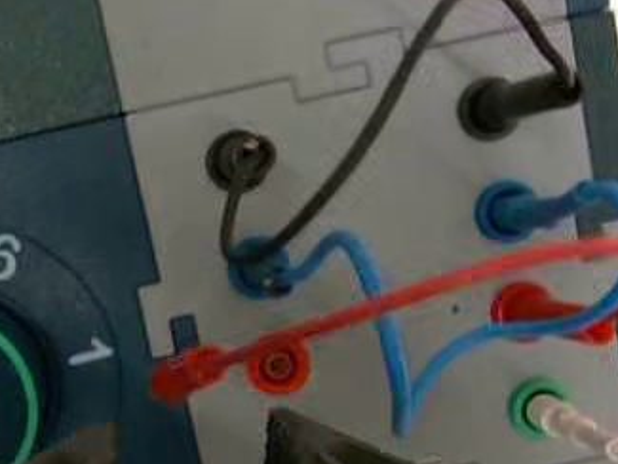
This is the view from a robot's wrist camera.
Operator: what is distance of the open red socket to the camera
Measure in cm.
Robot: 17.7 centimetres
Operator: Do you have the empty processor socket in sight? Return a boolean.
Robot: false
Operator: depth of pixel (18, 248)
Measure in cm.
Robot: 16.5 centimetres
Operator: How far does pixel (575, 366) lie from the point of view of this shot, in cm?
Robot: 19.5 centimetres
